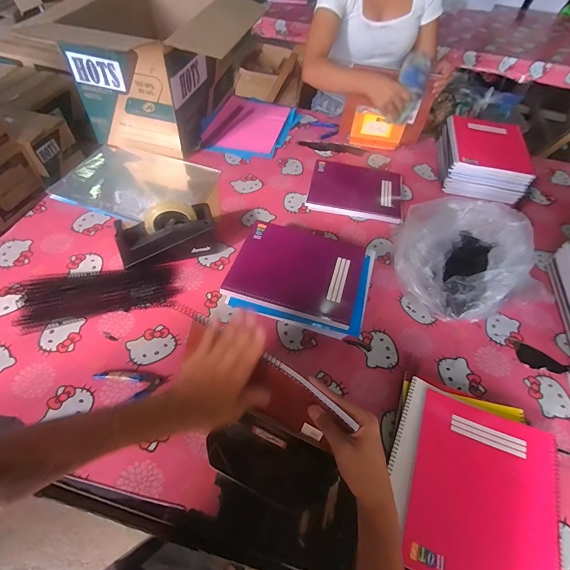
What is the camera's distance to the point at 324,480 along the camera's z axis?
0.531 metres

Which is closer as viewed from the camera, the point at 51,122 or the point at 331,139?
the point at 331,139

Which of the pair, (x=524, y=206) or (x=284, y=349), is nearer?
(x=284, y=349)

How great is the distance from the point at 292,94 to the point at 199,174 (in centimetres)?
170.7

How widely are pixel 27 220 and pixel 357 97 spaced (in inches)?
37.77

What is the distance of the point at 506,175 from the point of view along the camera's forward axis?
923 millimetres

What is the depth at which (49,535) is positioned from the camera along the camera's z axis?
3.928ft

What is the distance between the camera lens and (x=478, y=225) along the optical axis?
2.599ft

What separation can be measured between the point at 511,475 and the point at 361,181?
778 millimetres

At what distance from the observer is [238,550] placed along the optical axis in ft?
1.612

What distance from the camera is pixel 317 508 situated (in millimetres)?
513

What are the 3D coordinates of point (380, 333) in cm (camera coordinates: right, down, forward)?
(19.3, 9.9, 69.6)

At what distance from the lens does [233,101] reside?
121.8cm

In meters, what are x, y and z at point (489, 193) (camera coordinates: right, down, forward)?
(0.575, -0.257, 0.968)

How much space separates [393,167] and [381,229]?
0.987 ft

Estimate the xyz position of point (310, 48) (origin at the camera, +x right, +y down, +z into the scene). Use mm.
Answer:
(77, -709, 1033)

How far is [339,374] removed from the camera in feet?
2.084

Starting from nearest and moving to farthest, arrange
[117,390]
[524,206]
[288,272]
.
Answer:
1. [117,390]
2. [288,272]
3. [524,206]

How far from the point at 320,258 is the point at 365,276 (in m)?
0.098

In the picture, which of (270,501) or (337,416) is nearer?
(337,416)

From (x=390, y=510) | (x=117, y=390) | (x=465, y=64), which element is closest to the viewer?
(x=390, y=510)

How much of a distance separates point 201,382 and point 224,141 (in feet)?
2.874

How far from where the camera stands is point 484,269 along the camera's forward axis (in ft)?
2.327
